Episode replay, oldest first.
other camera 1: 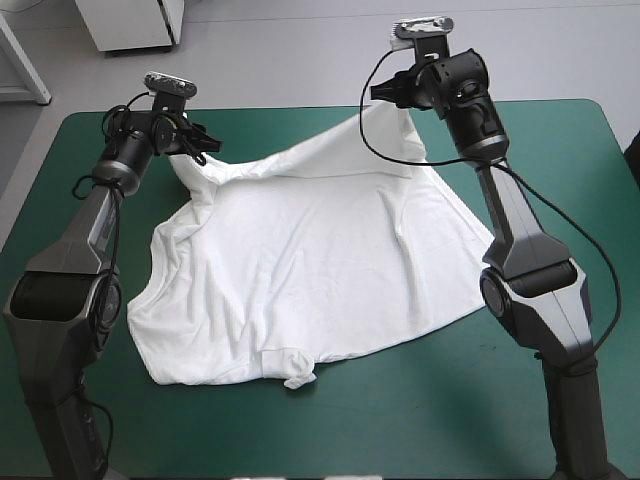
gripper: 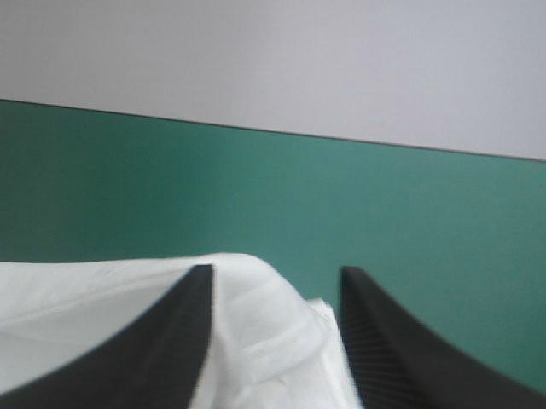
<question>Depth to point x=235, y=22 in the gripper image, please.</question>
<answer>480 millimeters</answer>
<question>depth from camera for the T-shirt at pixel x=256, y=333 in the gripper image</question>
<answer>314 millimeters</answer>
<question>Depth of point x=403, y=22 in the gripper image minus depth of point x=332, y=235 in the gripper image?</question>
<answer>125 millimeters</answer>
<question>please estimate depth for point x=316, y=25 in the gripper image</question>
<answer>483 millimeters</answer>
